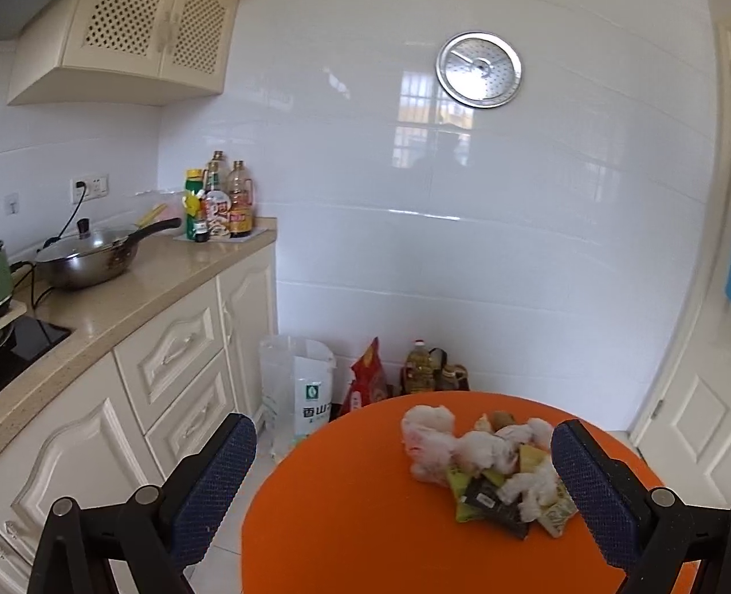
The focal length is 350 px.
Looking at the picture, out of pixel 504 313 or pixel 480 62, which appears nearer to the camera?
pixel 480 62

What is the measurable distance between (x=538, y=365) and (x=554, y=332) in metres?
0.167

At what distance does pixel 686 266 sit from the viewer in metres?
1.003

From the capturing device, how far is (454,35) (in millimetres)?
955

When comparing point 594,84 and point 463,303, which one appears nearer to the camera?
point 594,84

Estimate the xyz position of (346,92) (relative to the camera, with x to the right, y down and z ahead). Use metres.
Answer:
(-0.080, -0.733, 1.132)

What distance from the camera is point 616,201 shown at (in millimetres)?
1027

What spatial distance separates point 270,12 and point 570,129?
3.920 ft

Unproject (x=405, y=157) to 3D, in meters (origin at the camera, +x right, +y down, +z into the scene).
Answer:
(0.135, -0.491, 1.181)

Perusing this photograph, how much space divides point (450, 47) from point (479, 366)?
125.2 centimetres

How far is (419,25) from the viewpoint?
969 millimetres

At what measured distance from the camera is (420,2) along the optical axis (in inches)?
36.48

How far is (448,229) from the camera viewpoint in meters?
1.244

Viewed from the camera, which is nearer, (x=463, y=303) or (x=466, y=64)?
(x=466, y=64)

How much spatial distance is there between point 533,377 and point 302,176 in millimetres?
1260

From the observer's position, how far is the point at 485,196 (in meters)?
1.169

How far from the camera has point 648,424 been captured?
49.60 inches

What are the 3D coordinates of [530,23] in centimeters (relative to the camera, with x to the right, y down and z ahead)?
(53.5, -95.0, 85.9)

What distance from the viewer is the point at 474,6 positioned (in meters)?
0.886

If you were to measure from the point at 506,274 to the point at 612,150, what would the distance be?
628mm

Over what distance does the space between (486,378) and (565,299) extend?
47.8 centimetres
